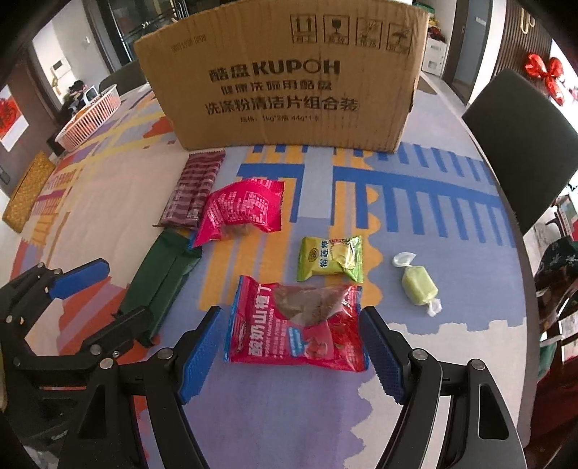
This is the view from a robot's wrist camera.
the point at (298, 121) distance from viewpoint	0.176 metres
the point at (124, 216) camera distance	0.194 metres
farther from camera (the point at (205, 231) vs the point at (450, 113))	the point at (450, 113)
